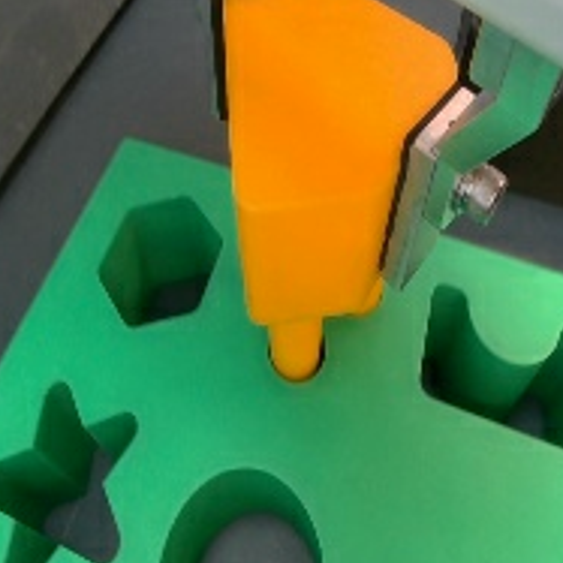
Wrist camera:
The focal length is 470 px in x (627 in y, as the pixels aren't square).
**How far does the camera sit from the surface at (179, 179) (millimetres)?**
217

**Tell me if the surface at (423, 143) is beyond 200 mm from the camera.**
no

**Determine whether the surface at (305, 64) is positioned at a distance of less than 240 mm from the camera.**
yes

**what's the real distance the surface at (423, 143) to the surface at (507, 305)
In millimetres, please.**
98

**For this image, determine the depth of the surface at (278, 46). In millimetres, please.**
126

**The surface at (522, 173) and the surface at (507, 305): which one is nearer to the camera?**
surface at (507, 305)

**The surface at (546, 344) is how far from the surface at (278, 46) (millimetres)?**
129

